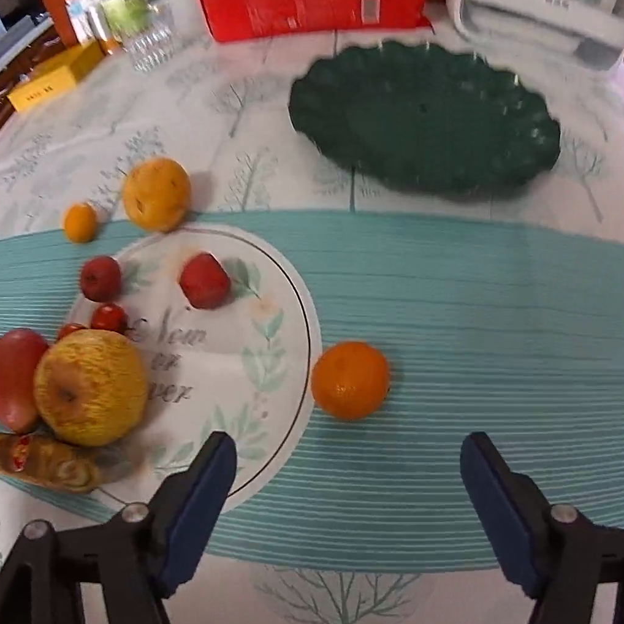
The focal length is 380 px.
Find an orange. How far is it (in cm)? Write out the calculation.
Location: (350, 380)
Edge pixels: (331, 416), (369, 345)
Size in the image = √((369 − 331)² + (416 − 345)²) = 81 px
Actual size ≈ 4.0 cm
Distance = focal length × actual size ÷ size in the image = 380 × 4.0 ÷ 81 = 18.8 cm
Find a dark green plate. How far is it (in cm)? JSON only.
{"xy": [423, 118], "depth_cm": 27.7}
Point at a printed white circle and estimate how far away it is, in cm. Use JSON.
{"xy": [224, 357], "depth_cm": 21.3}
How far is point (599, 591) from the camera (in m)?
0.152
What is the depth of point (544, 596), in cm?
5.0
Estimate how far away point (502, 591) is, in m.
0.160
